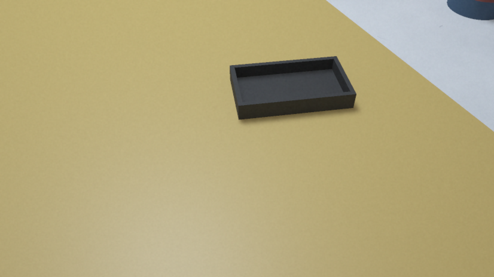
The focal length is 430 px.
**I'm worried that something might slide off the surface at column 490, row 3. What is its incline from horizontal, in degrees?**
89°.

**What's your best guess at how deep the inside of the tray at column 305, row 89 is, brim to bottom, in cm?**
0.8 cm.

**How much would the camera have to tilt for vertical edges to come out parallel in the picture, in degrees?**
45°.

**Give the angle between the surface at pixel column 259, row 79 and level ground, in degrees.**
1°.

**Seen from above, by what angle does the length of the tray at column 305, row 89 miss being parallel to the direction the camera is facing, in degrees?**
81°.

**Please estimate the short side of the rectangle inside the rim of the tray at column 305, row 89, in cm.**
3.4 cm.

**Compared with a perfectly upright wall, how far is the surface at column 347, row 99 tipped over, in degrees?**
0°.

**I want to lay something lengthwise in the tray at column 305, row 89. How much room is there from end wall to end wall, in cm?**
6.4 cm.

